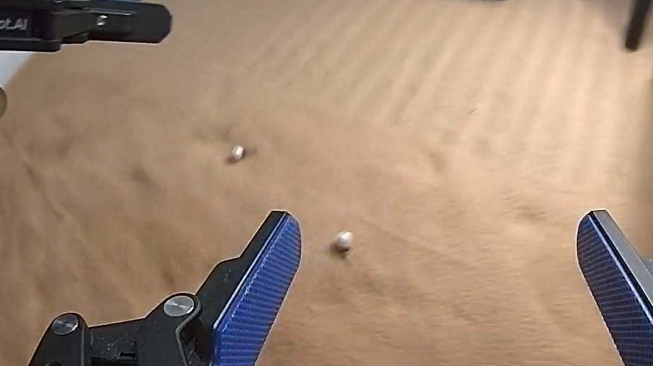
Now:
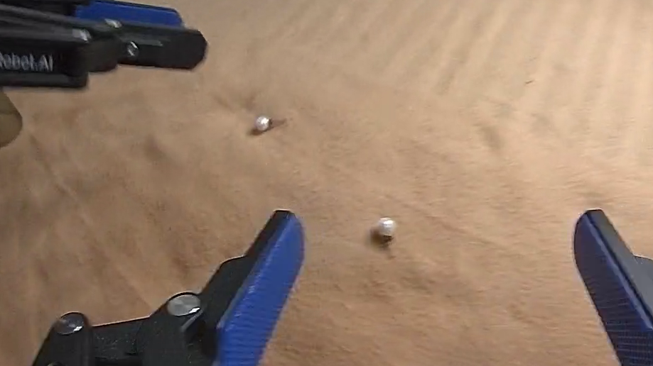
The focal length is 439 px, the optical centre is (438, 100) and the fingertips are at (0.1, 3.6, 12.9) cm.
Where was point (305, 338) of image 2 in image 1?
[277, 336]
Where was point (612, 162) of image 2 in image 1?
[548, 179]
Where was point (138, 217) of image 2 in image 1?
[129, 236]
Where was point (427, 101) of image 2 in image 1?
[380, 131]
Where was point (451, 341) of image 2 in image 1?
[402, 337]
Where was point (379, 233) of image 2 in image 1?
[338, 245]
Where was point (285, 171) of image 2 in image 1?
[258, 193]
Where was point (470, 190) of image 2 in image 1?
[417, 206]
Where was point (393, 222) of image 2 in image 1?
[350, 235]
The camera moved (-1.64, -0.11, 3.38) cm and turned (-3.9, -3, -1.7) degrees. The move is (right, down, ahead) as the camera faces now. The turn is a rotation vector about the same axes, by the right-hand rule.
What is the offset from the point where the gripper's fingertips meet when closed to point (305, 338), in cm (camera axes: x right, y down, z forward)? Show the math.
Same point in image 1: (277, 336)
Lens distortion: too large to triangulate
Depth ≈ 17.0 cm
Right of the camera ≈ -6.0 cm
Down from the camera ≈ 10.8 cm
Offset = (right, down, depth) − fingertips = (-6.0, 10.8, 17.0) − (0.1, 3.6, 12.9) = (-6.1, 7.2, 4.1) cm
Between the fingers? no
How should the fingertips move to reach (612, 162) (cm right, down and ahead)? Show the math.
Same point in image 1: (548, 179)
Lens distortion: too large to triangulate
Depth ≈ 22.6 cm
Right of the camera ≈ 9.6 cm
Down from the camera ≈ 3.5 cm
Offset = (right, down, depth) − fingertips = (9.6, 3.5, 22.6) − (0.1, 3.6, 12.9) = (9.5, -0.1, 9.7) cm
Between the fingers? no
